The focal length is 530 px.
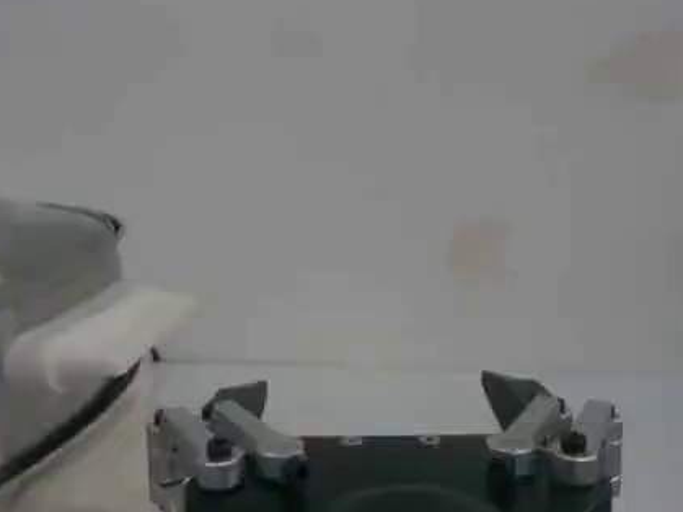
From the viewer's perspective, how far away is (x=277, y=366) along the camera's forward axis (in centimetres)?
61.3

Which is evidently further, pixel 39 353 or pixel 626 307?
pixel 626 307

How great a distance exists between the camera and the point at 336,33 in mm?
514

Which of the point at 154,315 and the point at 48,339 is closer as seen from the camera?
the point at 48,339

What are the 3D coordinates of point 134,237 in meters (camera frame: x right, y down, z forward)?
(-0.230, -0.021, 0.594)

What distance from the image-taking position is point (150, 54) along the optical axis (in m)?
0.538

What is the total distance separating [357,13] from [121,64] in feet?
0.804

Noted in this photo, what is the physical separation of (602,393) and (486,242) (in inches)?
7.76

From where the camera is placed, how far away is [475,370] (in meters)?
0.589

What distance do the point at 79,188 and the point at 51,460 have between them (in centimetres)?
43.9

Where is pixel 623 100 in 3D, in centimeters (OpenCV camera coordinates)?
(27.1, -14.9, 50.3)

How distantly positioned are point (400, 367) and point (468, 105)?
293mm

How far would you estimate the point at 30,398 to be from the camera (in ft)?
0.671

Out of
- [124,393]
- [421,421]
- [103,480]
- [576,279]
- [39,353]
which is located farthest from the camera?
[576,279]

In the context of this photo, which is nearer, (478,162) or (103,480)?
(103,480)

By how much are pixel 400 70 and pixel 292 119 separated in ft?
0.384

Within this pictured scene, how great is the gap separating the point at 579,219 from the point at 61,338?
490mm

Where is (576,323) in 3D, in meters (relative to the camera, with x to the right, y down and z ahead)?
(0.254, 0.073, 0.567)

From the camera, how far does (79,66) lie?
0.549m

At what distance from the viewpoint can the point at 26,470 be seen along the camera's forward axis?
200 mm

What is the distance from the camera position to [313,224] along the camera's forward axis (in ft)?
1.868

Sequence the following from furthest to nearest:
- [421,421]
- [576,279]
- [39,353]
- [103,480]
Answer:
1. [576,279]
2. [421,421]
3. [103,480]
4. [39,353]

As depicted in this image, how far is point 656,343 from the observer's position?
56.3 centimetres
